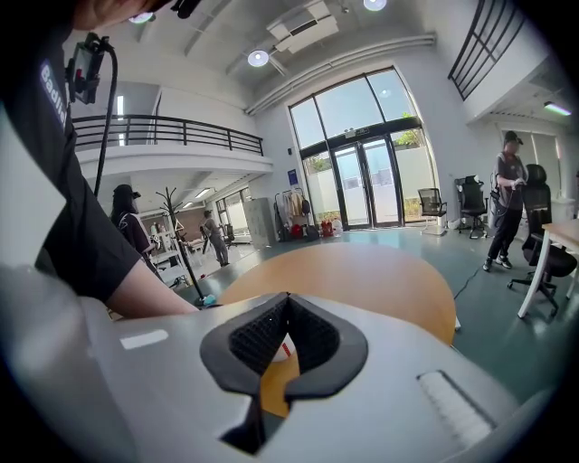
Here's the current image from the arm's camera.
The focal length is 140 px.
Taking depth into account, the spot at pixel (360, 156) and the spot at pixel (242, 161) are 3.303 meters apart.
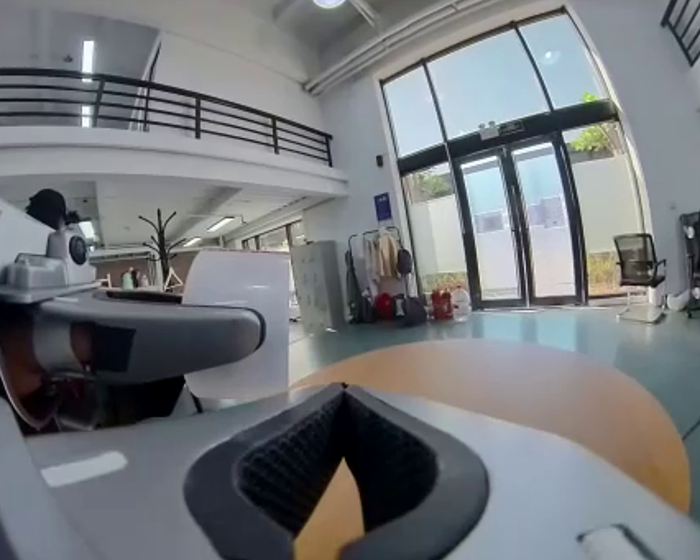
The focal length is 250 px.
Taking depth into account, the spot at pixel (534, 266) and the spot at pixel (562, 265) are 0.404 meters apart.
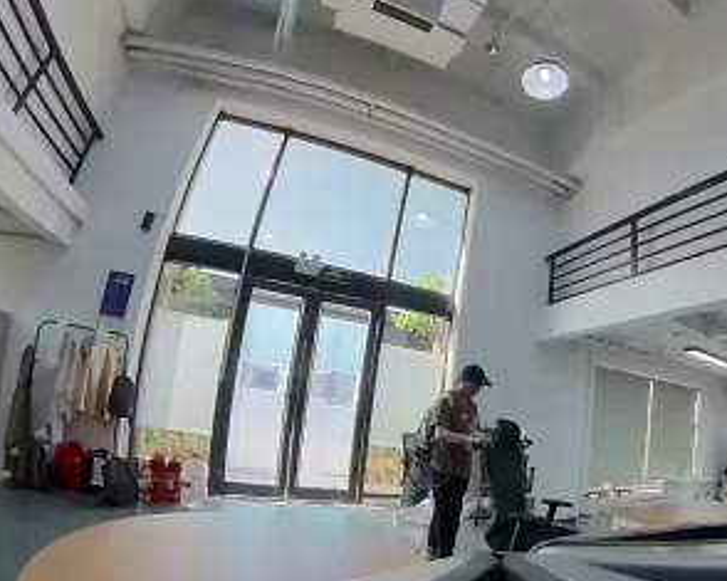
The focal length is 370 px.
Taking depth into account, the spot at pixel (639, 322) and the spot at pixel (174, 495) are 5.163 meters apart.
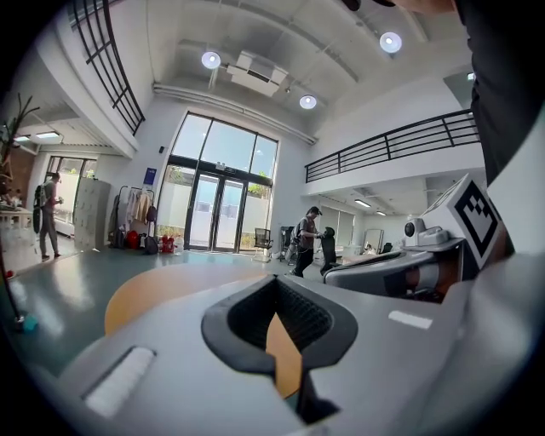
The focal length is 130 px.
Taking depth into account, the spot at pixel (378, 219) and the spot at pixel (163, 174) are 9.237 meters apart.
